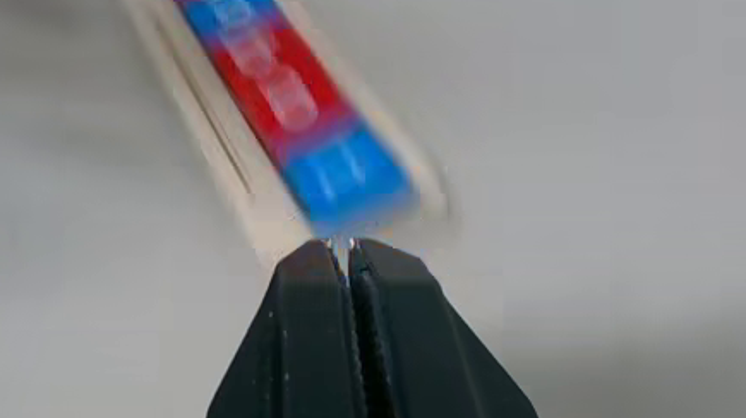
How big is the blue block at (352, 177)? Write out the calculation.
Actual span ≈ 3.3 cm
Opposite edges: (298, 203), (393, 158)
Span in pixels = √((393 − 298)² + (203 − 158)²) = 105 px
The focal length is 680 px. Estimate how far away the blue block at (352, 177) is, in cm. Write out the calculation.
Distance = focal length × actual span / span in pixels = 680 × 3.3 / 105 = 21.4 cm
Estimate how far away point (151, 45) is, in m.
0.265
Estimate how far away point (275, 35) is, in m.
0.251
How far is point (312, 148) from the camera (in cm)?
22.0
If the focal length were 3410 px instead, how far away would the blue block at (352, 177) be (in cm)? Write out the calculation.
Distance = focal length × actual span / span in pixels = 3410 × 3.3 / 105 = 107.2 cm
